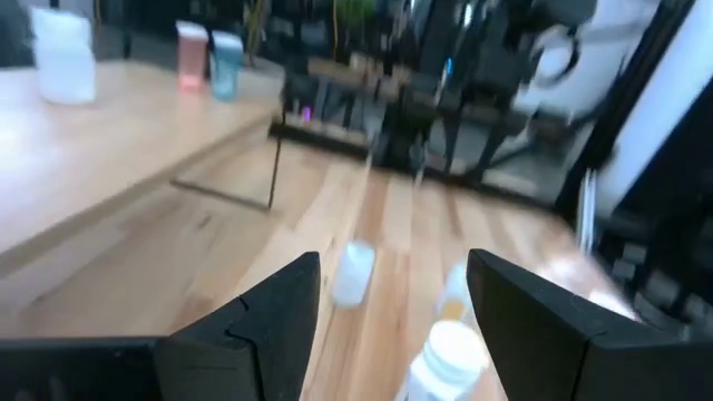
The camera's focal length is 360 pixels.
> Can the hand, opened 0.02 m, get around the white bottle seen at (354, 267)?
no
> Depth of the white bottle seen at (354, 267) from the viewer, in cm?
34.0 cm
